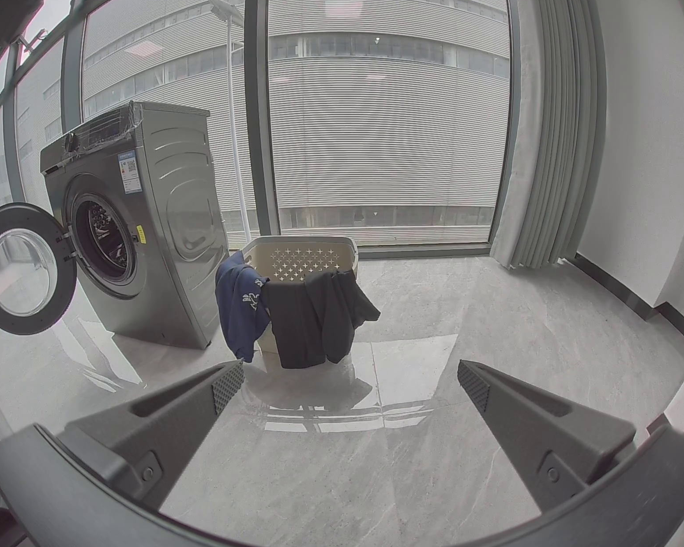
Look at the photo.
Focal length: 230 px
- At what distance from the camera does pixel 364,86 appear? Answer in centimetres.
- 94.1 centimetres
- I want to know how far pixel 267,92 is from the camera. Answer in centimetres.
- 91.0 centimetres
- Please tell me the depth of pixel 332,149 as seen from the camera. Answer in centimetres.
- 111.9 centimetres
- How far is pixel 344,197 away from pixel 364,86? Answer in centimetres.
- 62.2 centimetres
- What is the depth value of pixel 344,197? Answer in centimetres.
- 126.6 centimetres
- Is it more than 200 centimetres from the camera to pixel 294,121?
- no
